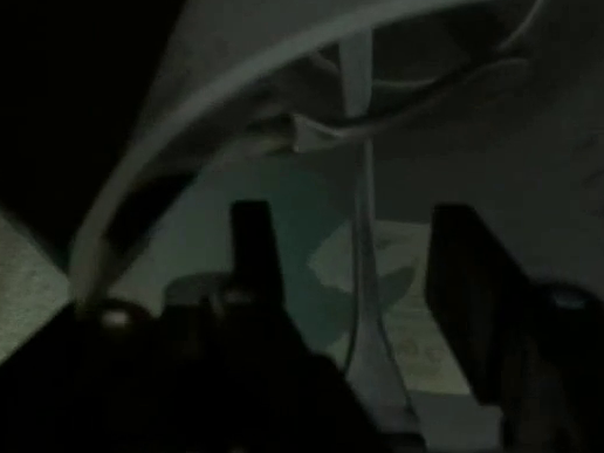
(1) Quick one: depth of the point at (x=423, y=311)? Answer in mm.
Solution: Approximately 213 mm.
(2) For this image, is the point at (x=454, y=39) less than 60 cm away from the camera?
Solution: Yes
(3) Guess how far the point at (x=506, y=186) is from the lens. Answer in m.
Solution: Looks like 0.233 m.
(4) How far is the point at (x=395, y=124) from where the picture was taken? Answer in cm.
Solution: 24.0 cm or so.
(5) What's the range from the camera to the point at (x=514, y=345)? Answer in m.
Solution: Close to 0.133 m.
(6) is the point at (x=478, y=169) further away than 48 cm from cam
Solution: No
